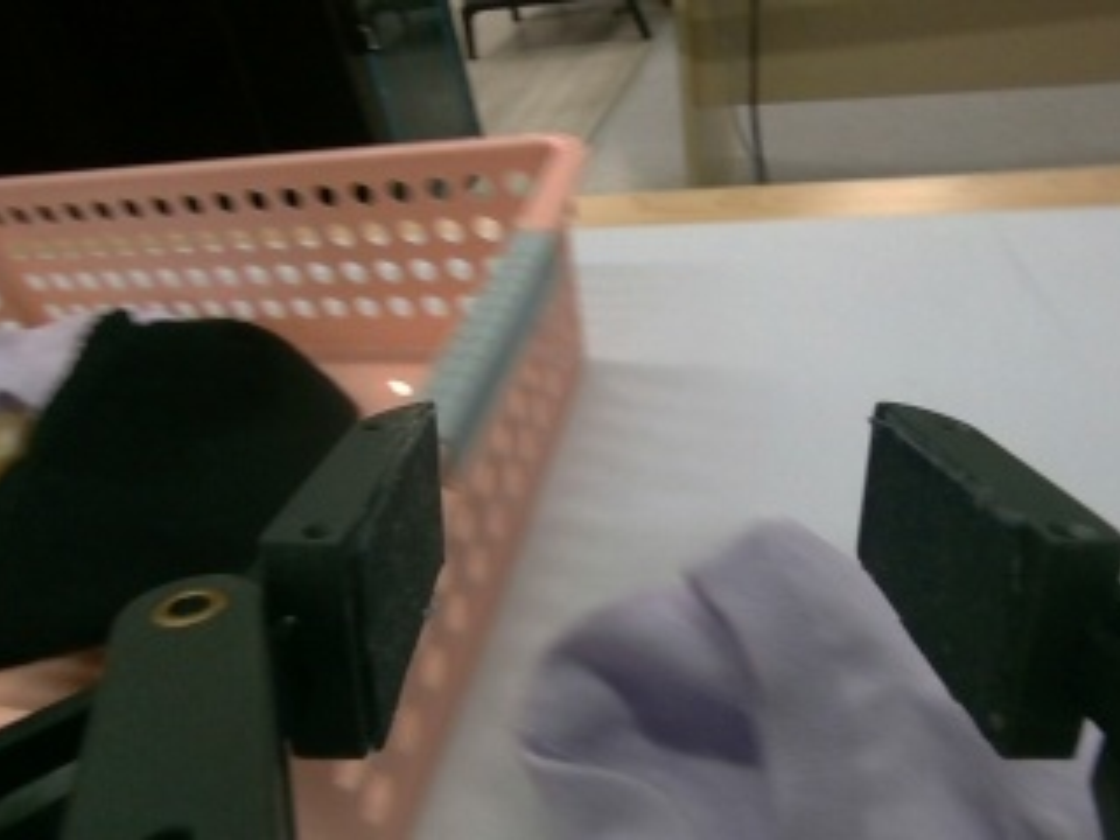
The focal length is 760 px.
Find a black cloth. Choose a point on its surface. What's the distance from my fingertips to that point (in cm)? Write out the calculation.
Where the fingertips would meet: pixel (653, 463), depth ≈ 11.2 cm
Black cloth: pixel (194, 418), depth ≈ 22.8 cm
Forward = object depth − fingertip depth = 22.8 − 11.2 = 11.6 cm
Right of the fingertips ≈ -12.9 cm
Down from the fingertips ≈ -0.7 cm
Distance = √(forward² + right² + down²) = √(11.6² + (-12.9)² + (-0.7)²) = 17.4 cm
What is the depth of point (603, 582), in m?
0.21
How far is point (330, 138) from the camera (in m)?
1.36
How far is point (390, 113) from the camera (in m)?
1.52
